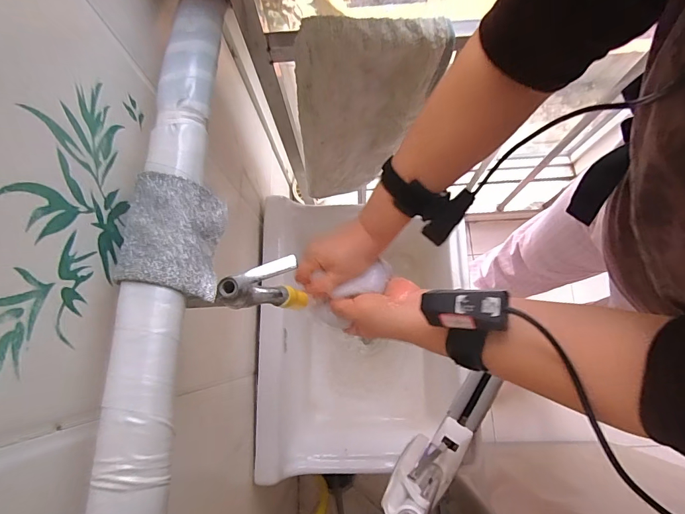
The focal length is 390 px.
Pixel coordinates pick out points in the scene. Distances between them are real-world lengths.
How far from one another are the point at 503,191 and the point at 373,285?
2.579ft

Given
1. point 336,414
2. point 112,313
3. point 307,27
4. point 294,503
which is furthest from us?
point 294,503

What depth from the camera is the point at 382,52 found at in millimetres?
490

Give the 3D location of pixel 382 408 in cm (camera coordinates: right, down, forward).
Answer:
(10.1, 38.2, 98.5)

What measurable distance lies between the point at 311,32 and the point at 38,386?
44.1cm

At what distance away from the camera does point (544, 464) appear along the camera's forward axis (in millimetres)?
907

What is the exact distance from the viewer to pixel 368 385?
1017mm

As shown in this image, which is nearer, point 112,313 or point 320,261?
point 112,313

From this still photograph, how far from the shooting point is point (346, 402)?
98.7 cm

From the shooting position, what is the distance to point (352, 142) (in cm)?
67.2

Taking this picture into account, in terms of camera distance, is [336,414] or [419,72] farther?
[336,414]

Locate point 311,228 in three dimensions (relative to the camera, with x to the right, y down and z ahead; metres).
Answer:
(-0.065, -0.061, 0.821)

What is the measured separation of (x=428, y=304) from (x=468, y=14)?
1.383 meters

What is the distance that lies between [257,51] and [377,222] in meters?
0.265

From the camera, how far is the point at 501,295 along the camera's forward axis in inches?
12.57

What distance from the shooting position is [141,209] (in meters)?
0.290

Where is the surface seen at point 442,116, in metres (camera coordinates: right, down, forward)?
(0.089, -0.126, 0.350)

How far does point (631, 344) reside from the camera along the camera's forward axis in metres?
0.278

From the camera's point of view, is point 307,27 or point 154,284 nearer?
point 154,284

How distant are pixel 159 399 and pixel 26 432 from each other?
0.073 metres

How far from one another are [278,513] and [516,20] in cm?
130.8

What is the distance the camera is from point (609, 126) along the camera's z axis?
1005 mm

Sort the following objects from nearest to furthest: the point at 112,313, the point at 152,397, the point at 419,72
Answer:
the point at 152,397 → the point at 112,313 → the point at 419,72
